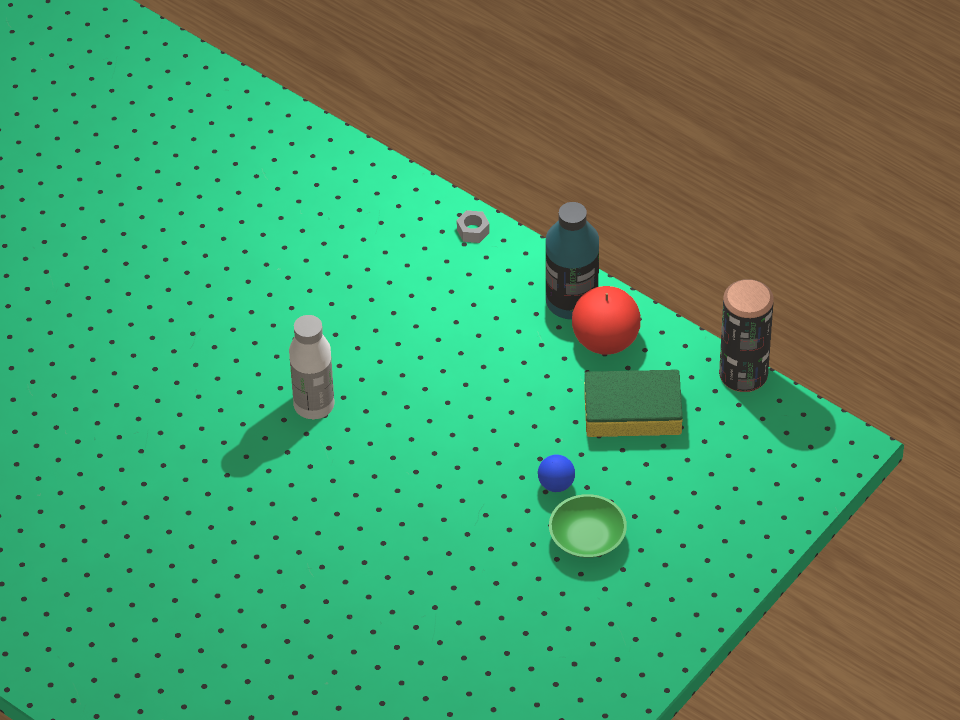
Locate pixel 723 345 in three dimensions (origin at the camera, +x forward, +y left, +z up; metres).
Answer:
(3.959, -0.261, 0.016)

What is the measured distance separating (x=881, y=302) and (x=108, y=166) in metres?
1.317

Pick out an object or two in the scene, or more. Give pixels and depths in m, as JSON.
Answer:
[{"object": "can", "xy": [746, 335], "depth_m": 3.920}, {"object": "nut", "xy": [473, 220], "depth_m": 4.151}]

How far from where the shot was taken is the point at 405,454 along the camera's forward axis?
3.953 metres

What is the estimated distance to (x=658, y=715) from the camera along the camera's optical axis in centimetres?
373.9

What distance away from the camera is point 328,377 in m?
3.945

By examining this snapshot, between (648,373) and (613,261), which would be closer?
(648,373)

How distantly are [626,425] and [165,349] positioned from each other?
0.517m

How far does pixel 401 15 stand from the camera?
5.451 m

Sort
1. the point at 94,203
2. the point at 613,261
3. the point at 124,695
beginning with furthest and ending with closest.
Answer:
the point at 613,261
the point at 94,203
the point at 124,695

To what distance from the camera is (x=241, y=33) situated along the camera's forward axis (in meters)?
5.433

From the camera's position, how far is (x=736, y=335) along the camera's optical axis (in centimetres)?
392.5

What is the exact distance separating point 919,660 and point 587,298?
95.3 cm

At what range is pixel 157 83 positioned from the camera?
4301 millimetres

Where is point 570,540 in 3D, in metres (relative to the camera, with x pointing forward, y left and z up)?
(3.873, -0.095, -0.189)

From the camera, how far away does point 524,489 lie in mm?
3921

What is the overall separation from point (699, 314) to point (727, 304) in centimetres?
117.7

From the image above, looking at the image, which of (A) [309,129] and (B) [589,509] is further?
(A) [309,129]
